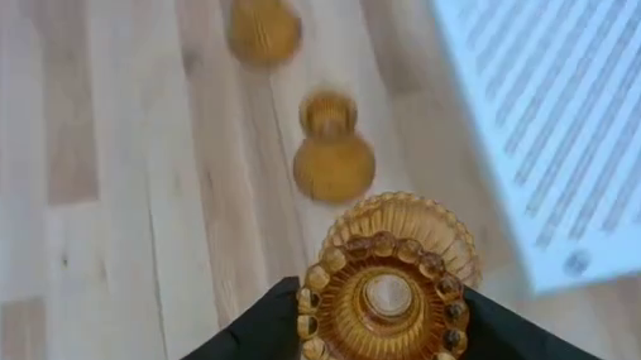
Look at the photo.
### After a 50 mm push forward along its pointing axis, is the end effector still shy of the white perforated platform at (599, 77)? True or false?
True.

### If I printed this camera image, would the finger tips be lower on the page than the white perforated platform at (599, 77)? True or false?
True.

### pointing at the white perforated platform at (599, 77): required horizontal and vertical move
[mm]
right: 125; up: 54

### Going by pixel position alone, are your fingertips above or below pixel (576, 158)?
Below.

